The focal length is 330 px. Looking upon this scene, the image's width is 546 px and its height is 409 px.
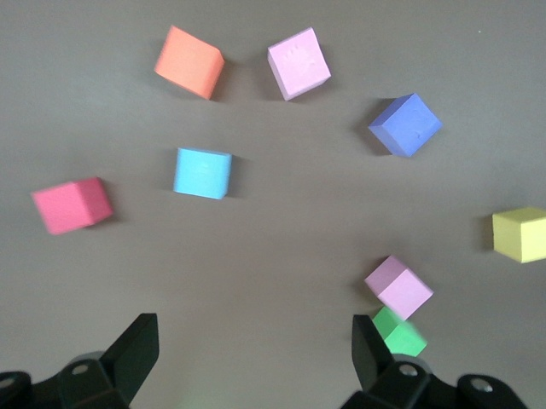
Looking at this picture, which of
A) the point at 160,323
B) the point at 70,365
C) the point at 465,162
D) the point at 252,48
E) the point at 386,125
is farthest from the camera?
the point at 160,323

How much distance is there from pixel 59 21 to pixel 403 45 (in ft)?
1.576

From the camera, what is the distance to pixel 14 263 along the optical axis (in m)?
0.516

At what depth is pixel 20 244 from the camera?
51.0 cm

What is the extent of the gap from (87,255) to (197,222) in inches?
7.21

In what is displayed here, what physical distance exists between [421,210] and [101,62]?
20.74 inches

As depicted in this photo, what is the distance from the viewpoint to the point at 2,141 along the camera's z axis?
0.477 metres

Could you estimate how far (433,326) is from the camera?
22.60 inches

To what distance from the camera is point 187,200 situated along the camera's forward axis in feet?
1.665

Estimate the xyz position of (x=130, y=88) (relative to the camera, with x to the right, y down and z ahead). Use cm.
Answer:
(-20.7, -17.2, 47.0)

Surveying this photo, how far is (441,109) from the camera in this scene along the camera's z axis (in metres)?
0.496

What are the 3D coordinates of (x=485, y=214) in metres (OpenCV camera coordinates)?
(0.341, 0.010, 0.535)

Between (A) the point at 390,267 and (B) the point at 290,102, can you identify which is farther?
(A) the point at 390,267

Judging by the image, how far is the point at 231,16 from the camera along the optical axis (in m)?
0.456

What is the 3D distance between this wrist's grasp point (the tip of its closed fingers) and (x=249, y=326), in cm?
41.8

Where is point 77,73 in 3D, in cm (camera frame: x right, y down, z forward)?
(-28.0, -19.0, 46.2)

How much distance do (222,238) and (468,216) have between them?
0.400 m

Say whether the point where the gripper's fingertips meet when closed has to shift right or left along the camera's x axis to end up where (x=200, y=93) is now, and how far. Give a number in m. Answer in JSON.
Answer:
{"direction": "left", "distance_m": 0.085}

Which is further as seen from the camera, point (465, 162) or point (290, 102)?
point (465, 162)

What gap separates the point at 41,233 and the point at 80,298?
0.121m

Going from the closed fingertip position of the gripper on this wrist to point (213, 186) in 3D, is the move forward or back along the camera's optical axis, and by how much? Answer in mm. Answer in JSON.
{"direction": "forward", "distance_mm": 279}

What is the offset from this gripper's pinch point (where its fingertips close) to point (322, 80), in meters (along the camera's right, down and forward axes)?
(0.070, -0.226, 0.260)

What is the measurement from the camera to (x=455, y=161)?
0.514 meters

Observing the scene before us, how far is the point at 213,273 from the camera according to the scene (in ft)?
1.753

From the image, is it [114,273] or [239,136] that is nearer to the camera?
[239,136]

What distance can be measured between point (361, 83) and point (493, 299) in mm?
434

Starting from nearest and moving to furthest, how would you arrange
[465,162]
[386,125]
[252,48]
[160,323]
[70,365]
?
1. [70,365]
2. [386,125]
3. [252,48]
4. [465,162]
5. [160,323]
